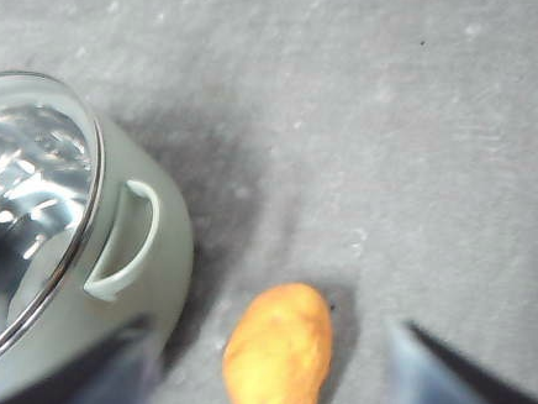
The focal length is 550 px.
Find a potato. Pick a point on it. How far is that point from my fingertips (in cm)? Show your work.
Where the fingertips would meet: pixel (270, 327), depth ≈ 13.4 cm
Potato: pixel (279, 357), depth ≈ 32.6 cm
Ahead = object depth − fingertip depth = 32.6 − 13.4 = 19.2 cm
Right of the fingertips ≈ 0.5 cm
Down from the fingertips ≈ 5.5 cm
Total distance = √(ahead² + right² + down²) = √(19.2² + 0.5² + 5.5²) = 20.0 cm
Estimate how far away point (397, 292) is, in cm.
37.6
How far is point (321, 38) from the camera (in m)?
0.51
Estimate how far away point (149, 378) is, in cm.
11.8
